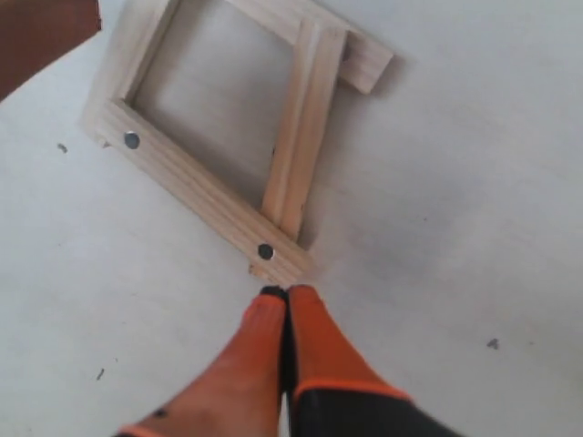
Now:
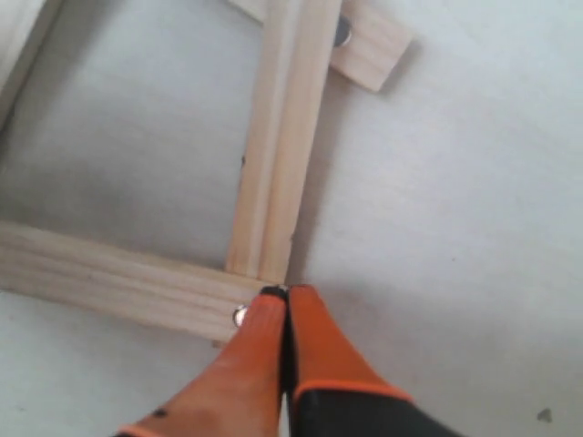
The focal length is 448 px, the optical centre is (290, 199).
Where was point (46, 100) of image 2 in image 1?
[157, 94]
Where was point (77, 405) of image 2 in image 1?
[170, 294]
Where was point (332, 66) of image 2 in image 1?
[339, 78]
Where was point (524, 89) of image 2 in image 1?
[483, 94]
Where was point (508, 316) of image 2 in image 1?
[467, 263]
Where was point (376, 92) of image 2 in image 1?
[369, 93]
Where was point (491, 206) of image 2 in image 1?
[455, 180]
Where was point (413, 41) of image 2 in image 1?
[395, 58]
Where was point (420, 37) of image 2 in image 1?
[403, 55]
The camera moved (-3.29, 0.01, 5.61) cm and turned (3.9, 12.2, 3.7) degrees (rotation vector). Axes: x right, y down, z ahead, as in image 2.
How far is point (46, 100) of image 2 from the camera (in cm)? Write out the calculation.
In image 1: (157, 94)
Lens distortion: small
Corrected for the turn = (157, 94) rotated by (-3.9, -12.2, -3.7) degrees = (41, 130)
Shift in y = 130 − 100 = 30 px
Pixels from centre = 130 − 199 = -69 px
Depth = (focal length × move down − pixels from centre × move ahead) ÷ shift = (448 × 0.01 − (-69) × 5.61) ÷ 30 = (4.48 − (-387.09)) ÷ 30 = 391.57 ÷ 30 = 13.1 cm
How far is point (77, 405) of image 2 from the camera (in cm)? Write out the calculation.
In image 1: (170, 294)
Lens distortion: small
Corrected for the turn = (170, 294) rotated by (-3.9, -12.2, -3.7) degrees = (65, 348)
Shift in y = 348 − 405 = -57 px
Pixels from centre = 348 − 199 = 149 px
Depth = (focal length × move down − pixels from centre × move ahead) ÷ shift = (448 × 0.01 − 149 × 5.61) ÷ (-57) = (4.48 − 835.89) ÷ (-57) = -831.41 ÷ (-57) = 14.6 cm
